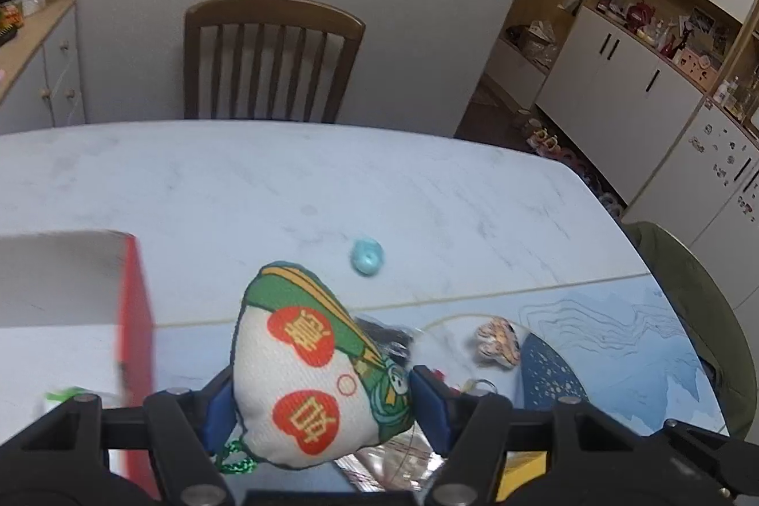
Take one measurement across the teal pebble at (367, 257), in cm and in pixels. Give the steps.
True span ≈ 3.8 cm
Opposite edges: (367, 238), (367, 276)
Span in pixels = 276 − 238 = 38 px
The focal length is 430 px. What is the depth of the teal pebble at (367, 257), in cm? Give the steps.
Distance = focal length × true span / span in pixels = 430 × 3.8 / 38 = 43.0 cm
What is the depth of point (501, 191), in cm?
58.2
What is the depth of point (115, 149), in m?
0.460
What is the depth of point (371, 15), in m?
1.050
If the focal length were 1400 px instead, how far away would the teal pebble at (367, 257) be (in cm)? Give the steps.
Distance = focal length × true span / span in pixels = 1400 × 3.8 / 38 = 140.0 cm
